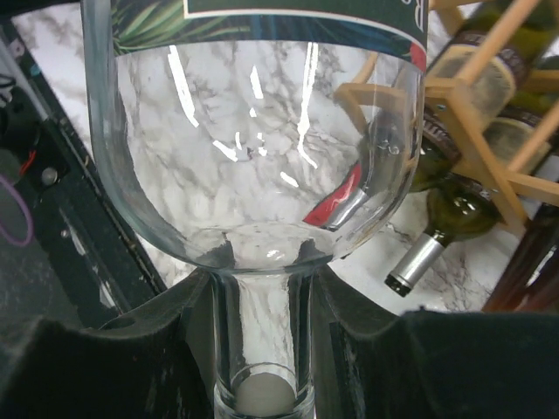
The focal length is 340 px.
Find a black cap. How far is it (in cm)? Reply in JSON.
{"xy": [403, 290], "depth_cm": 35.7}
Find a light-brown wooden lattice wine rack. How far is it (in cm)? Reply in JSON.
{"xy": [445, 93], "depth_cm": 22.3}
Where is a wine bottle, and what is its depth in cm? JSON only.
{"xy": [498, 83], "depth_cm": 27.5}
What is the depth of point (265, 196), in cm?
7.5
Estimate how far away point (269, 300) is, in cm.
10.0
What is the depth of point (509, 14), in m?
0.23
